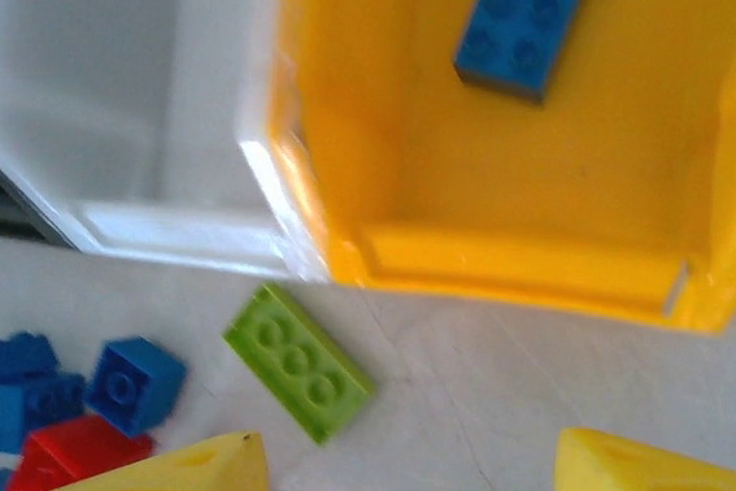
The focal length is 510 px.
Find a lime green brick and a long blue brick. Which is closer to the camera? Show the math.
Lime green brick: pixel (299, 361), depth: about 20.7 cm
Long blue brick: pixel (523, 16), depth: about 16.4 cm
Compare the depths: 16.4 < 20.7
Closer to the camera: long blue brick
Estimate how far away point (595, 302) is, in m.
0.15
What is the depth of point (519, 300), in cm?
15.6
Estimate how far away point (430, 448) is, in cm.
19.9
